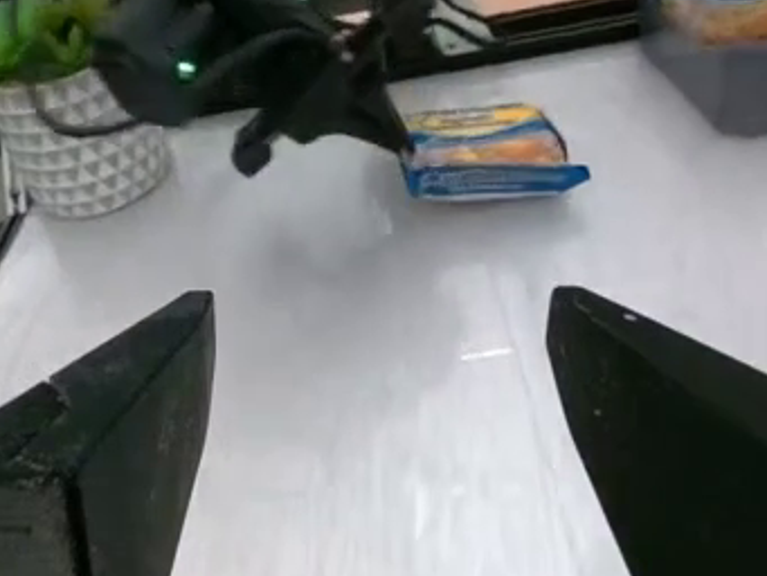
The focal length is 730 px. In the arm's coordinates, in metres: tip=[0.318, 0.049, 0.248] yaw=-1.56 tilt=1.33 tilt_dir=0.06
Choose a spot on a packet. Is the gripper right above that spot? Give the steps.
Packet: pixel (491, 151)
Where the gripper would land: below the image
Gap right in the image ≈ 0.073 m
Gap up in the image ≈ 0.353 m
Image right, in the arm's axes = (cos(yaw), sin(yaw)) = (cos(-1.56), sin(-1.56)) = (0.011, -1.000)
Image up, in the arm's axes = (-sin(yaw), cos(yaw)) = (1.000, 0.011)
Move = gap right · image right + gap up · image up = 0.073 · (0.011, -1.000) + 0.353 · (1.000, 0.011) = (0.354, -0.069) m
Target = tip + move = (0.318, 0.049) + (0.354, -0.069) = (0.672, -0.020) m
Length of the move = √(0.354² + (-0.069)²) = 0.361 m
Lined up (within 0.02 m)? 0.361 ≥ 0.02, so no
